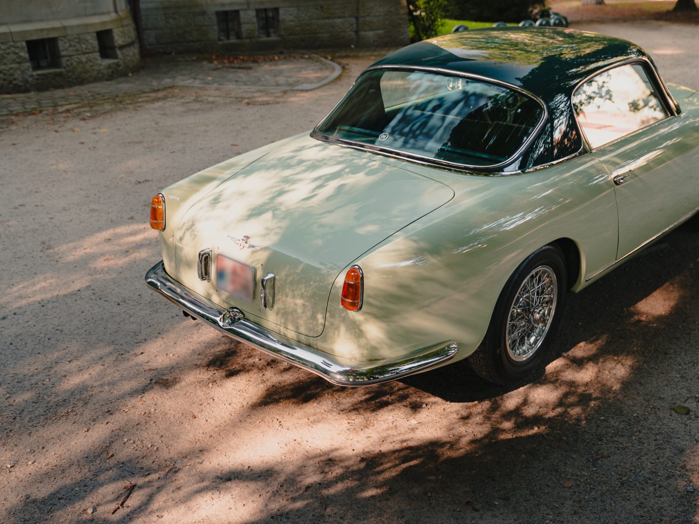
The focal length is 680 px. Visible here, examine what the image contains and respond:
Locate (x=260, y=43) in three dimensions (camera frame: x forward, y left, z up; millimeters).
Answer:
(14153, 1855, 4523)

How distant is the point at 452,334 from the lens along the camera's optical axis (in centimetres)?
326

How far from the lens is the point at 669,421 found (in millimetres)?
3540

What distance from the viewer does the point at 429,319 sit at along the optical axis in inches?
124

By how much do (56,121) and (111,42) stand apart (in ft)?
9.87

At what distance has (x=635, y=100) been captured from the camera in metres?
4.48

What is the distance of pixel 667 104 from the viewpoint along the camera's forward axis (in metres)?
4.67

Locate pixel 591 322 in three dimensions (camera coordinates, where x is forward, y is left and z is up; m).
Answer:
(4.54, -1.61, -0.40)

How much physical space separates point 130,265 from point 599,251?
135 inches

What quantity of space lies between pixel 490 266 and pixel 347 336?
31.1 inches

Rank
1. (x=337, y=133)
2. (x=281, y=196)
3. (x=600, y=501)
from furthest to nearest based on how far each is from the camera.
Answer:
(x=337, y=133)
(x=281, y=196)
(x=600, y=501)

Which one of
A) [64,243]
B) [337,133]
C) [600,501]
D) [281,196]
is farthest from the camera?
[64,243]

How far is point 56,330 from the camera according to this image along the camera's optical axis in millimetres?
4450

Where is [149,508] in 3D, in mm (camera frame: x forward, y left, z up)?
(3037, 891, -1096)

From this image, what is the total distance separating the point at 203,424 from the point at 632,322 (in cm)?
282

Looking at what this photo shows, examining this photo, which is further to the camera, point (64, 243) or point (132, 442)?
point (64, 243)

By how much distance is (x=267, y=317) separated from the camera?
3.38 metres

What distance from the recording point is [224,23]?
14.0 meters

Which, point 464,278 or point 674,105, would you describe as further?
point 674,105

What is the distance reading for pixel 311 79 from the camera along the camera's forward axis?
38.4 ft

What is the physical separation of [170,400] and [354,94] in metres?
2.29

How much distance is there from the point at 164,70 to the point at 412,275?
10.6 meters

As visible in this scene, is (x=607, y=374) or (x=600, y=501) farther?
(x=607, y=374)
